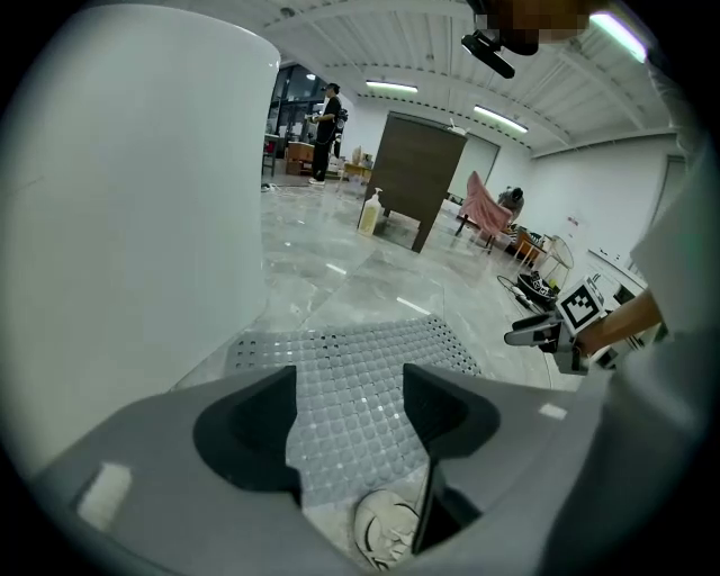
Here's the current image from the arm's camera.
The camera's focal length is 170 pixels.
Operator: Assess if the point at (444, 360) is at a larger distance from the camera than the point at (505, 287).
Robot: no
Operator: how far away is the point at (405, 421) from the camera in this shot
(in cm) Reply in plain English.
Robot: Maybe 28.8 centimetres.
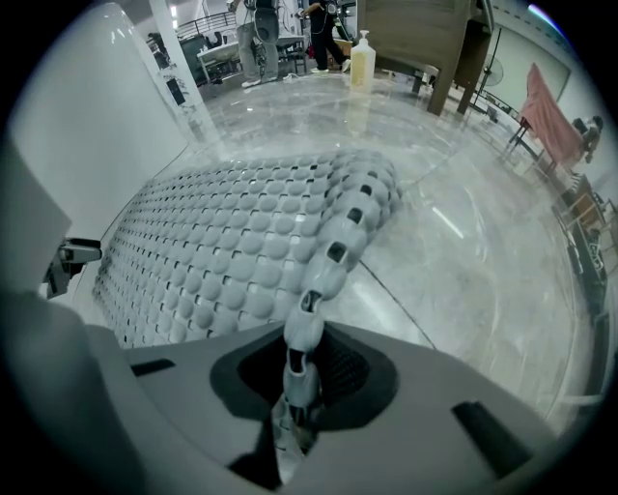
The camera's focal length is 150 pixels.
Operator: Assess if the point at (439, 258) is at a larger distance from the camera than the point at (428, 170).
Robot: no
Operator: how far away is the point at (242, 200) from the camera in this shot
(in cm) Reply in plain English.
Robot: Maybe 17.0 centimetres.
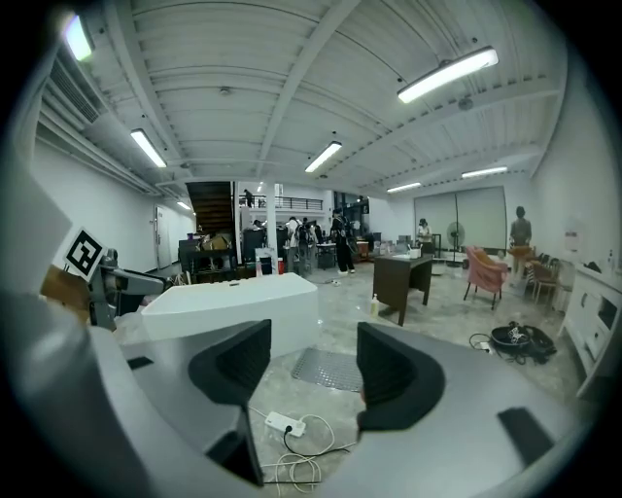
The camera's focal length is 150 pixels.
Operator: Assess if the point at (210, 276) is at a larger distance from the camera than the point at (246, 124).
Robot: yes
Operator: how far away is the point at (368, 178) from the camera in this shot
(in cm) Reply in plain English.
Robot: Maybe 428.0 centimetres.
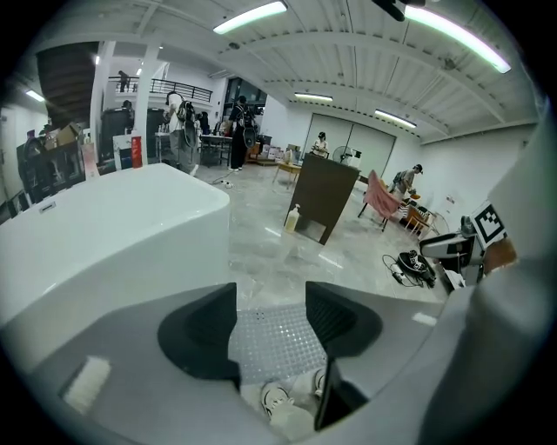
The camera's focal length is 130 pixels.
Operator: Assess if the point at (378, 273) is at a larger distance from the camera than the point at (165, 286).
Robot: yes
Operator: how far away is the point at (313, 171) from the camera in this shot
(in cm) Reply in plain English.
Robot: Maybe 102.6 centimetres.
